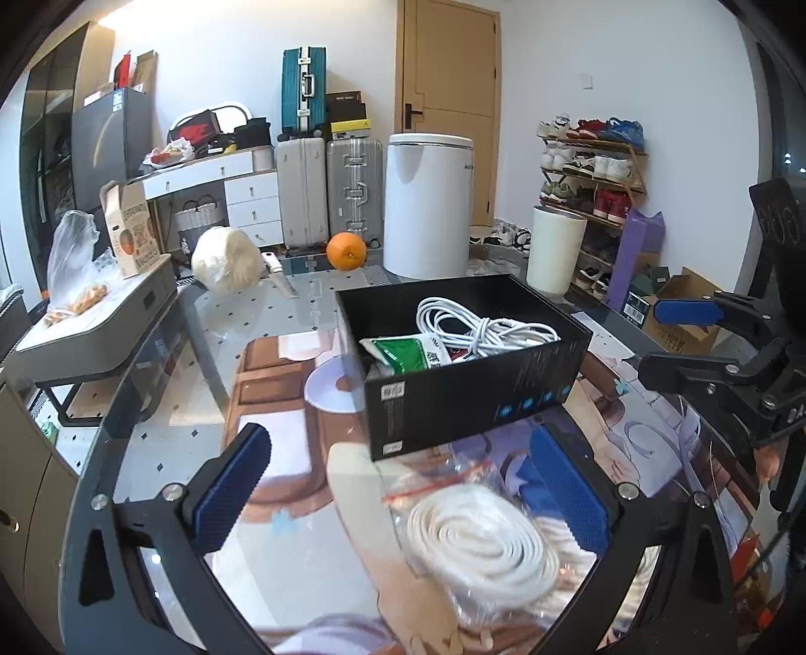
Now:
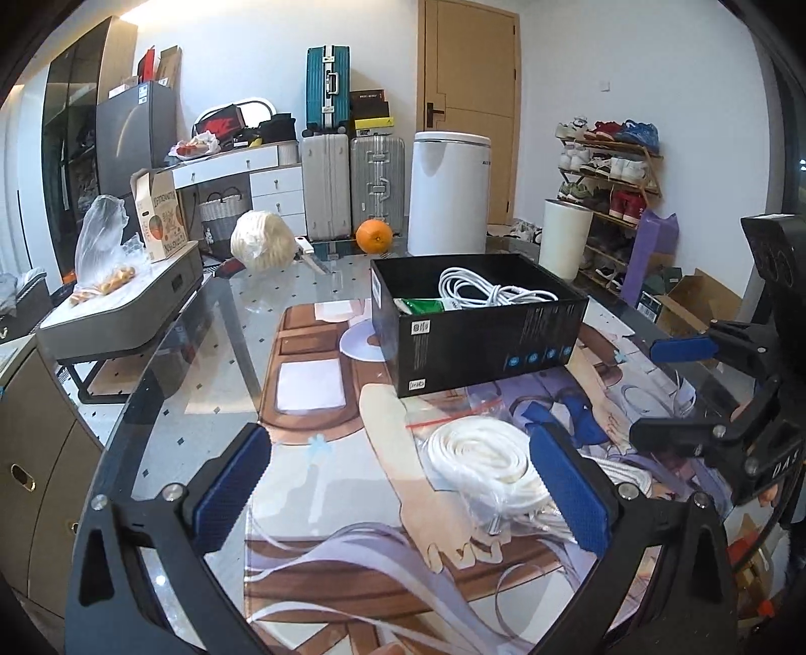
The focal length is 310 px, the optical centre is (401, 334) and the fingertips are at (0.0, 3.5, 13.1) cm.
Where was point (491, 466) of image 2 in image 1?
[480, 555]
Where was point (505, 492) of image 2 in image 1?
[495, 589]
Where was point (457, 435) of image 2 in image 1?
[440, 512]
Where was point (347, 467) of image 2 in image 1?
[316, 549]
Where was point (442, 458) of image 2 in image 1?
[422, 543]
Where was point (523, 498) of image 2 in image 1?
[518, 595]
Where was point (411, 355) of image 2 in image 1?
[384, 420]
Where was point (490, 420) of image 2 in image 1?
[479, 493]
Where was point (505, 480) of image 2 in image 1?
[495, 575]
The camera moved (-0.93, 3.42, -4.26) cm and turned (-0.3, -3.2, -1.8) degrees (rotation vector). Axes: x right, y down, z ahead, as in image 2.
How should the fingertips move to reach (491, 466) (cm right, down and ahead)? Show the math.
Match in image 1: (480, 555)
Lens distortion: too large to triangulate
Depth ≈ 15.8 cm
Right of the camera ≈ 5.0 cm
Down from the camera ≈ 7.4 cm
Offset = (right, down, depth) - fingertips = (5.0, 7.4, 15.8) - (0.0, 3.5, 13.1) = (5.0, 3.9, 2.7) cm
If I closed now, would that point be between the fingertips? no
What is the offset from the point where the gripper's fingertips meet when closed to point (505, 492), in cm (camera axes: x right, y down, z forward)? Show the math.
Match in image 1: (495, 589)
Lens distortion: too large to triangulate
Depth ≈ 14.0 cm
Right of the camera ≈ 5.4 cm
Down from the camera ≈ 8.2 cm
Offset = (right, down, depth) - fingertips = (5.4, 8.2, 14.0) - (0.0, 3.5, 13.1) = (5.4, 4.7, 0.9) cm
If I closed now, would that point be between the fingertips? no
